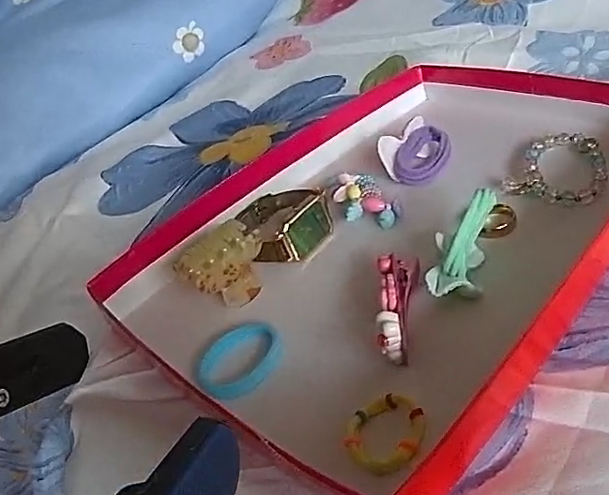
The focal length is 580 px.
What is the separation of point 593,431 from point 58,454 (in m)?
0.221

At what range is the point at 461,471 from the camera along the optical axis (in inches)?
6.39

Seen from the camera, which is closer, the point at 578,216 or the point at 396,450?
the point at 396,450

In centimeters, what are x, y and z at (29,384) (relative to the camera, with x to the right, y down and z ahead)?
(-8.2, 3.7, 15.1)

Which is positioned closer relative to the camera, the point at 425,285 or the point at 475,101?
the point at 425,285

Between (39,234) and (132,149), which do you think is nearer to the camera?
(39,234)

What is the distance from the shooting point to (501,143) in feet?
1.095

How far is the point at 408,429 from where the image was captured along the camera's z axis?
0.614ft

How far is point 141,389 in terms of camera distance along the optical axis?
0.253m

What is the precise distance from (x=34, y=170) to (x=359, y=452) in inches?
21.41

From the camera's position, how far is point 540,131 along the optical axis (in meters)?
0.333

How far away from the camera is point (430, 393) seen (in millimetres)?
197

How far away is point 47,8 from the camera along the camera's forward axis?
707mm

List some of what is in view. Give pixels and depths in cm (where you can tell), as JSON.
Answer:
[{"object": "pink hairclip", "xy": [393, 303], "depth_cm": 22.5}, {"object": "gold watch", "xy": [290, 223], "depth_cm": 28.8}, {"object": "shallow red tray", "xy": [549, 313], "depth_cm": 18.1}, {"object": "blue hair tie", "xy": [238, 354]}, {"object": "multicoloured band", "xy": [386, 436]}, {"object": "beaded bracelet", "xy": [557, 169]}]

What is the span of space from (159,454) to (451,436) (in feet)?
0.382

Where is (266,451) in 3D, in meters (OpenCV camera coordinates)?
(-0.014, 0.064, 0.177)

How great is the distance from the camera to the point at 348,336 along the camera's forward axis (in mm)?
239

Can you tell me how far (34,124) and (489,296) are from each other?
0.566 meters
